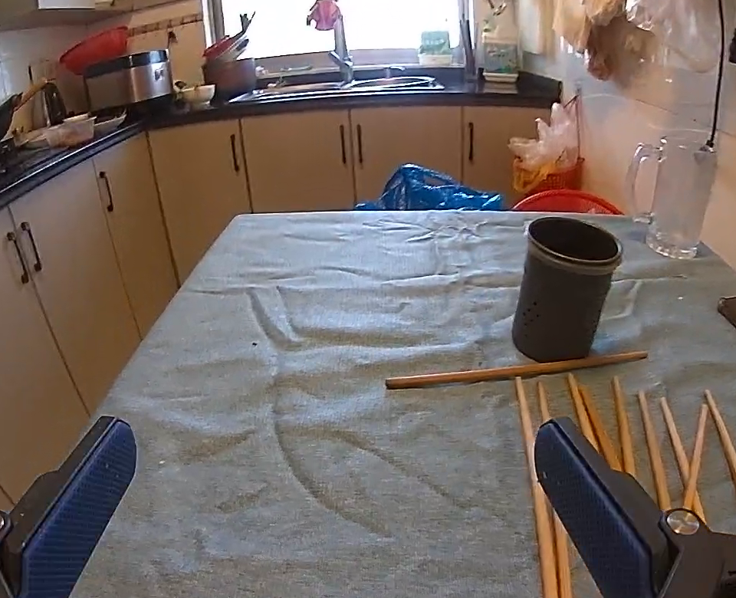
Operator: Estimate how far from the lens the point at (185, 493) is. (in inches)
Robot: 10.4 inches
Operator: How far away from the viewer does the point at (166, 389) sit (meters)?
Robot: 0.350 meters
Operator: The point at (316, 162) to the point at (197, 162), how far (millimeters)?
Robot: 421 millimeters
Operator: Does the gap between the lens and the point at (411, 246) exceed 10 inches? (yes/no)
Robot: yes
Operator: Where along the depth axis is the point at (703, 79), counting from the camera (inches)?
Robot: 24.9 inches
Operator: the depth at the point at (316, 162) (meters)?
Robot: 1.517 meters
